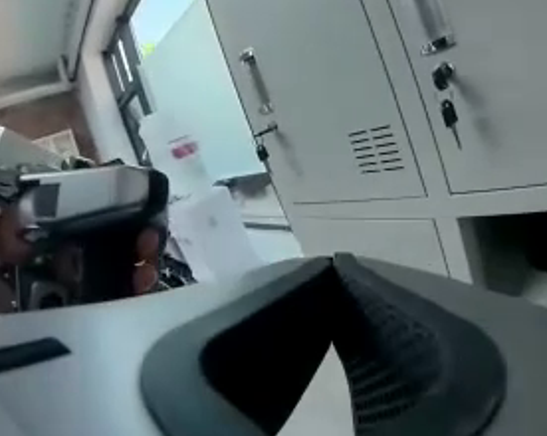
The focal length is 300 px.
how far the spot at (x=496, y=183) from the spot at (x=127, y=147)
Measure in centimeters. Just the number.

354.8

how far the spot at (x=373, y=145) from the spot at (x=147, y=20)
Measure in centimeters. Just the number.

255.1

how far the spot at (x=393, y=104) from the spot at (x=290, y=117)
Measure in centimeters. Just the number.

17.3

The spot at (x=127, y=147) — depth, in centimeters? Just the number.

321.6

